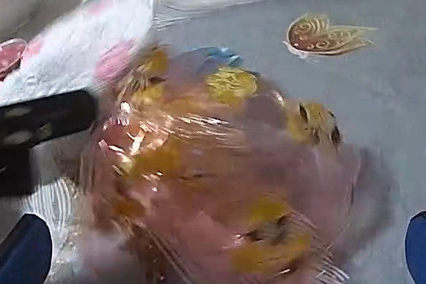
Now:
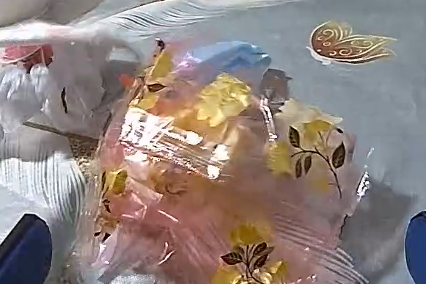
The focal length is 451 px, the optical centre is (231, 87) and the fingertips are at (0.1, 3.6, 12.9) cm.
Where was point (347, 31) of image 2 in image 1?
[325, 23]
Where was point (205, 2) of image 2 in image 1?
[184, 2]
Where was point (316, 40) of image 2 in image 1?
[293, 35]
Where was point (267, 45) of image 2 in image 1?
[244, 43]
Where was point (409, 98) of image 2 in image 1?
[389, 88]
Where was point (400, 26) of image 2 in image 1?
[380, 15]
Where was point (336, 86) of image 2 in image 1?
[314, 80]
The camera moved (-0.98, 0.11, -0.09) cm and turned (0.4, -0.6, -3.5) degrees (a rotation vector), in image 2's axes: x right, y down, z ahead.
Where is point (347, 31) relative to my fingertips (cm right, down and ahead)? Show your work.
In image 1: (325, 23)
Lens distortion: too large to triangulate
Depth by eye ≈ 29.4 cm
Right of the camera ≈ 7.8 cm
Down from the camera ≈ -3.8 cm
From the fingertips = (right, down, depth) - fingertips = (7.8, -3.8, 29.4) - (0.1, 3.6, 12.9) = (7.7, -7.4, 16.5) cm
Would the fingertips close on that exact spot? no
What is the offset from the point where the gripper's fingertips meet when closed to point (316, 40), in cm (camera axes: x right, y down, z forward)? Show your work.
In image 1: (293, 35)
Lens distortion: small
Without the rotation = (293, 35) rotated by (-0.4, 0.6, 3.5) degrees = (301, 42)
Parallax in x = 301 - 316 = -15 px
Pixels from centre = 301 - 231 = 70 px
Depth = (focal length * move right - pixels from centre * move ahead) / parallax = (451 * (-0.98) - 70 * (-0.09)) / (-15) = (-441.98 - (-6.3)) / (-15) = -435.68 / (-15) = 29.0 cm
Right of the camera = (x - centre x) * depth / focal length = (316 - 231) * 29.0 / 451 = 5.5 cm
Down from the camera = (y - centre y) * depth / focal length = (40 - 87) * 29.0 / 451 = -3.0 cm
From the fingertips = (right, down, depth) - fingertips = (5.5, -3.0, 29.0) - (0.1, 3.6, 12.9) = (5.4, -6.6, 16.1) cm
Would the fingertips close on that exact spot? no
